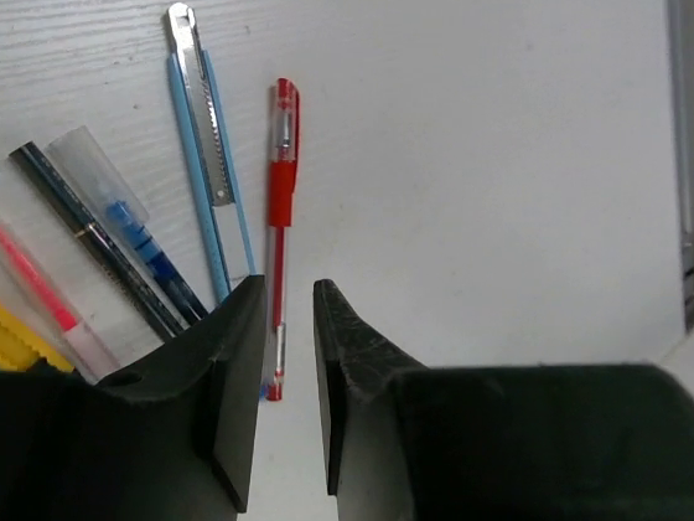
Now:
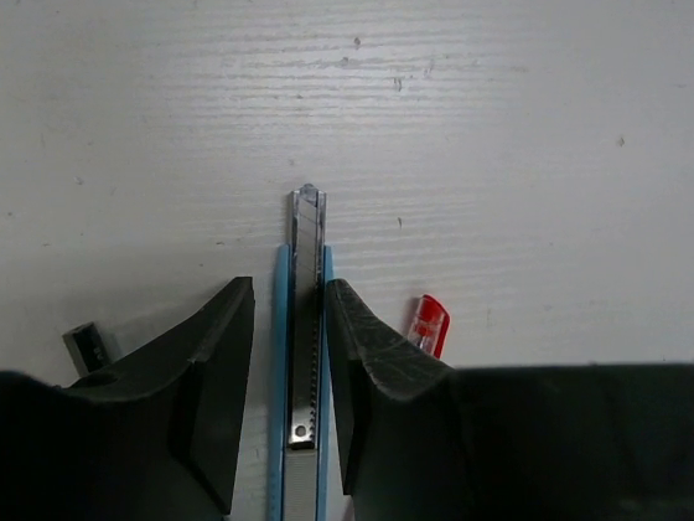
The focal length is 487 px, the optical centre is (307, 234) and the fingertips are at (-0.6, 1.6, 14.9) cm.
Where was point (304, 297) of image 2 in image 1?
[196, 90]
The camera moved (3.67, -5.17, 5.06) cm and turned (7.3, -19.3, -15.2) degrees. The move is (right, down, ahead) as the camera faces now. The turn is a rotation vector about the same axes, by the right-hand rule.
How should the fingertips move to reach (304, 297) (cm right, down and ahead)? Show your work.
Same point in image 1: (196, 90)
Lens distortion: small
Without the rotation = (196, 90) rotated by (-7.3, 19.3, 15.2) degrees = (393, 154)
Shift in y = 154 - 297 = -143 px
Pixels from centre = 154 - 234 = -80 px
Depth = (focal length * move down - pixels from centre * move ahead) / shift = (487 * (-5.17) - (-80) * 5.06) / (-143) = (-2517.79 - (-404.8)) / (-143) = -2112.99 / (-143) = 14.8 cm
Right of the camera = (x - centre x) * depth / focal length = (304 - 307) * 14.8 / 487 = -0.1 cm
Down from the camera = (y - centre y) * depth / focal length = (297 - 234) * 14.8 / 487 = 1.9 cm
From the fingertips = (right, down, depth) - fingertips = (-0.1, 1.9, 14.8) - (-0.6, 1.6, 14.9) = (0.5, 0.3, -0.1) cm
Would the fingertips close on that exact spot? yes
